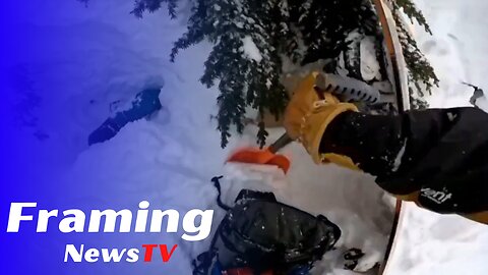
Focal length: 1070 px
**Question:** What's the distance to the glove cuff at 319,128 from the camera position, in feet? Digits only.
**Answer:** 7.6

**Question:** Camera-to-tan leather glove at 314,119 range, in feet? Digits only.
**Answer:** 7.7

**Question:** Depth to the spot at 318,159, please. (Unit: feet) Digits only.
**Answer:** 7.8

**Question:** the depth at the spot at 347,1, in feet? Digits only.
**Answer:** 8.0

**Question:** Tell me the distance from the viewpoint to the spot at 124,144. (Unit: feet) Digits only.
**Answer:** 7.4

